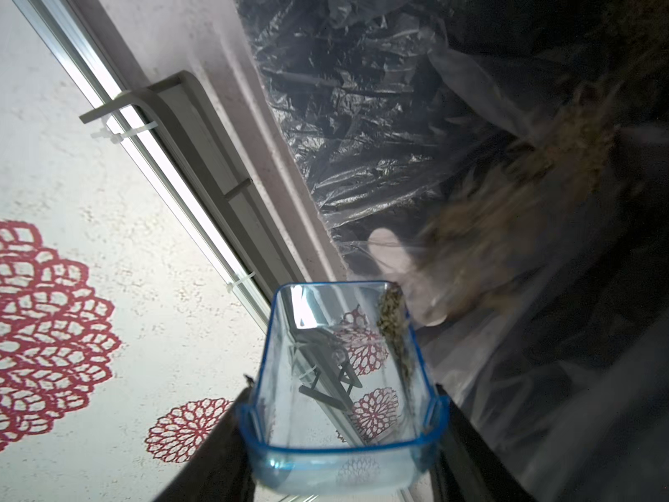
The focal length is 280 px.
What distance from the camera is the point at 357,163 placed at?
211mm

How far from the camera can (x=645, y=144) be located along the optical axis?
0.299 feet

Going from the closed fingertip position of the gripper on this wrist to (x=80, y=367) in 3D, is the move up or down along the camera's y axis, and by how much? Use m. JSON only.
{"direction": "down", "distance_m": 0.098}

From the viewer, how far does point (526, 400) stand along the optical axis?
9.9cm

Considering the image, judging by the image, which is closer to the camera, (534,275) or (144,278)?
(534,275)

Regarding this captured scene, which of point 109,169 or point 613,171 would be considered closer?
point 613,171

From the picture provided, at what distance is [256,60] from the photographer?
0.544 feet

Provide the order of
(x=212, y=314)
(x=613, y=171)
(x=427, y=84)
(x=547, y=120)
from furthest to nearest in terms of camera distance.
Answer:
(x=212, y=314) → (x=427, y=84) → (x=547, y=120) → (x=613, y=171)

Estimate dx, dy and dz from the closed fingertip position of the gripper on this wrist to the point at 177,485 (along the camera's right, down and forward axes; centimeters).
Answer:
(-3.8, -0.2, -3.4)

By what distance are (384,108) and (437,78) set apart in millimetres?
40

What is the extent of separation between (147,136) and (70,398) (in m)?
0.380

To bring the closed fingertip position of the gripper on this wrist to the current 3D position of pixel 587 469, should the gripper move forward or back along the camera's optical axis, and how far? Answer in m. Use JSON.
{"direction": "back", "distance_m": 0.030}

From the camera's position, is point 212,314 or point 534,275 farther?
point 212,314

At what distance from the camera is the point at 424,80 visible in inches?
7.49

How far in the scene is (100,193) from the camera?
1.024 ft

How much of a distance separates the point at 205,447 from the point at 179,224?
0.338m

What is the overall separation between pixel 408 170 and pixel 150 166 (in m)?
0.257

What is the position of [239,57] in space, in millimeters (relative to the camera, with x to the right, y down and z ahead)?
(-103, -196, 305)

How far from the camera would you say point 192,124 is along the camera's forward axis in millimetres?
214

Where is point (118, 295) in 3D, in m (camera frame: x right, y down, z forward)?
(-0.277, 0.053, 0.369)

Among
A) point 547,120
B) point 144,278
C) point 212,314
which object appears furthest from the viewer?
point 212,314

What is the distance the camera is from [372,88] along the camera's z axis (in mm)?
193

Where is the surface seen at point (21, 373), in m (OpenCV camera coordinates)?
(-0.397, 0.145, 0.371)

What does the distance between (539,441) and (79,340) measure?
495 millimetres

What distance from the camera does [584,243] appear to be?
12.2cm

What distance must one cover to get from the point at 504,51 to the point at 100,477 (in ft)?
2.527

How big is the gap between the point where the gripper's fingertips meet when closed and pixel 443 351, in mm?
79
